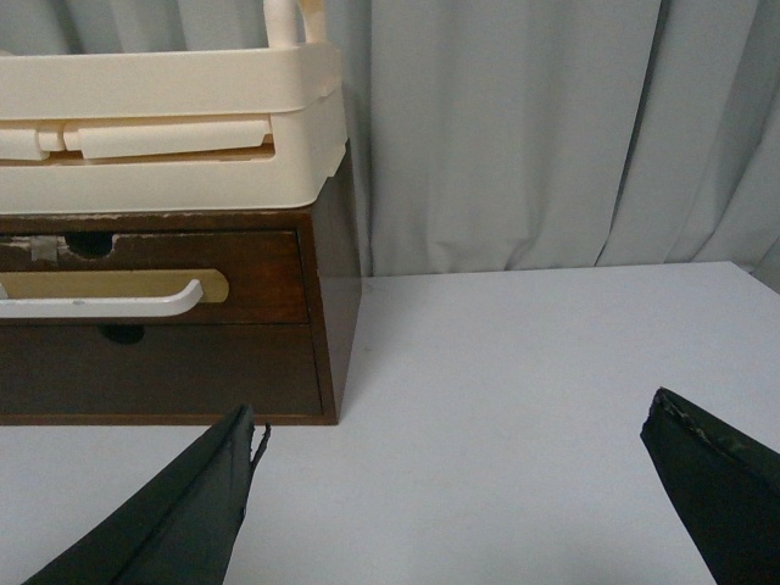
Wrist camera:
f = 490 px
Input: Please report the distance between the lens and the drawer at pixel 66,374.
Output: Roughly 43.2 cm
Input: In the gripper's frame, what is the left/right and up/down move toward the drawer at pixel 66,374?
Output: Left 30.0 cm, then down 20.6 cm
